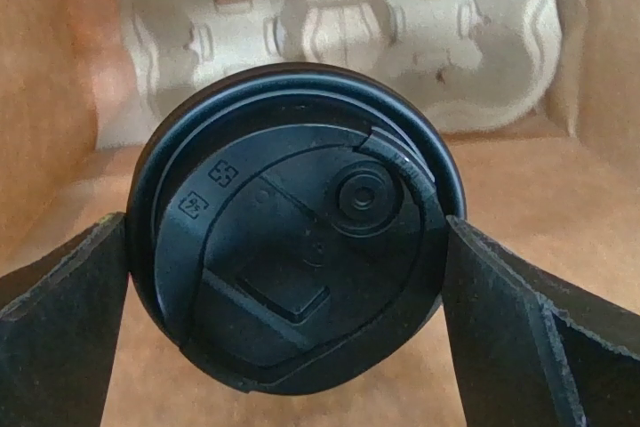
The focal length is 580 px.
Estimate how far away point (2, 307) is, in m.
0.086
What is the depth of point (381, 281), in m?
0.137
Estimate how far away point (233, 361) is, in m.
0.138
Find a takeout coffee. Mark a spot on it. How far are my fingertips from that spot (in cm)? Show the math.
Where the fingertips would meet: at (288, 231), depth ≈ 14.9 cm
Takeout coffee: at (294, 233), depth ≈ 13.4 cm
Forward = object depth - fingertip depth = 13.4 - 14.9 = -1.5 cm
Right of the fingertips ≈ 0.2 cm
Down from the fingertips ≈ -0.1 cm
Straight-line distance = sqrt(forward^2 + right^2 + down^2) = sqrt((-1.5)^2 + 0.2^2 + (-0.1)^2) = 1.5 cm
